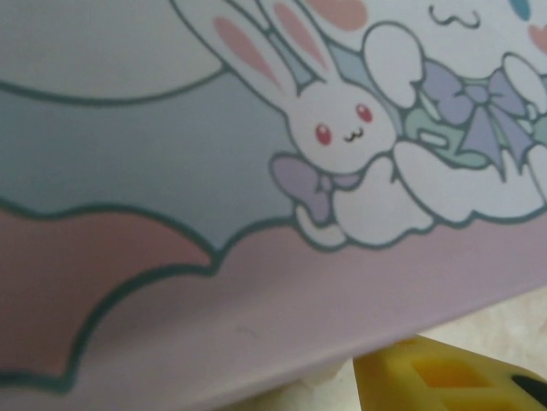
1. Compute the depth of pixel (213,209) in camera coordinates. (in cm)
~3.6 cm
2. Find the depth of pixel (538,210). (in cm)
~5.1 cm
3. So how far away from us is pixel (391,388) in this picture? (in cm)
~6.7 cm
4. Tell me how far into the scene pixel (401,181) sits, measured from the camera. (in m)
~0.044 m
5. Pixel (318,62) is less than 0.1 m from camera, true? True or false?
true
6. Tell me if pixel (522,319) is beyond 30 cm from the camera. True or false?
false
